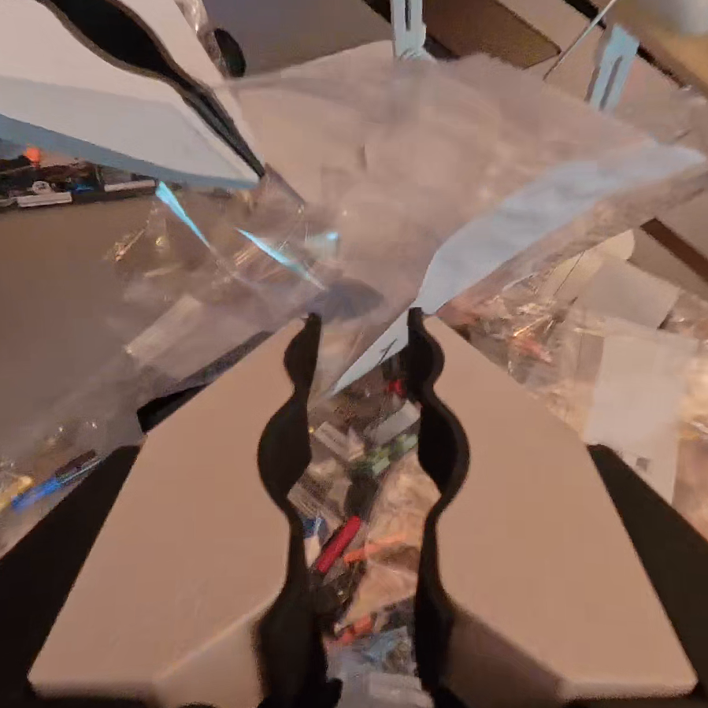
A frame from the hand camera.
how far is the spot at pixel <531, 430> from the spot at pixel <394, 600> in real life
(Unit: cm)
around 13.7 centimetres

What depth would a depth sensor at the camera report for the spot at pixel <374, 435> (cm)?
around 24.9 centimetres

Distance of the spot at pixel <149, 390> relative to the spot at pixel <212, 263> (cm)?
around 6.5 centimetres

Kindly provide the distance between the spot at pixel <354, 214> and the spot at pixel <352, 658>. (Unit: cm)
around 14.3 centimetres

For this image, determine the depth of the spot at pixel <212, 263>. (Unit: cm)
around 29.1 centimetres

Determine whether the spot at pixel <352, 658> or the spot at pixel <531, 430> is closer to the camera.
the spot at pixel <531, 430>

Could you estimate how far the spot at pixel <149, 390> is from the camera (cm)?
around 26.7 centimetres

